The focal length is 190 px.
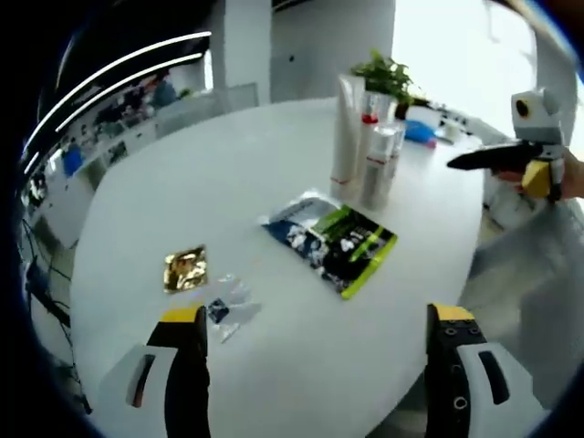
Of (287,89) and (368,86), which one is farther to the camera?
(287,89)

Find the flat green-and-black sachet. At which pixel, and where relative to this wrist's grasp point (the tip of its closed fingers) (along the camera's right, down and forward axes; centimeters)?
(333, 244), offset (3.1, -2.6, 11.4)

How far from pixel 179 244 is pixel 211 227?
0.185 ft

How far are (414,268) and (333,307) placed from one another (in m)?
0.116

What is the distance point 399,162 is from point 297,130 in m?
0.332

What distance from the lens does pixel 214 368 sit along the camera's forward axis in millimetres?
128

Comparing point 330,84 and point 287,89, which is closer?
point 330,84

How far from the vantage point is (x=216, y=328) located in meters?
0.158

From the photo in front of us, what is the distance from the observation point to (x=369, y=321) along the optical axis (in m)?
0.171

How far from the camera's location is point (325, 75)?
7.016 feet

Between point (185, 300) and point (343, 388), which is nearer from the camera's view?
point (343, 388)

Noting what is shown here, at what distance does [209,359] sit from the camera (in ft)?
0.437

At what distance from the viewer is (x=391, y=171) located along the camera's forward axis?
10.49 inches

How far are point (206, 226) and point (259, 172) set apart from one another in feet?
0.530

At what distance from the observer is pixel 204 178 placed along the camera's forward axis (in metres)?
0.360

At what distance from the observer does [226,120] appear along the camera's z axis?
0.747 metres

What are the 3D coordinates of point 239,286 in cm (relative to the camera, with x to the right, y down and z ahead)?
(-7.8, 6.9, 19.6)

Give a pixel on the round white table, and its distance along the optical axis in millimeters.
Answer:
(182, 192), 327 millimeters

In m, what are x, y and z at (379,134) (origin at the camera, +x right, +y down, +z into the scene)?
(0.087, -0.114, 0.216)
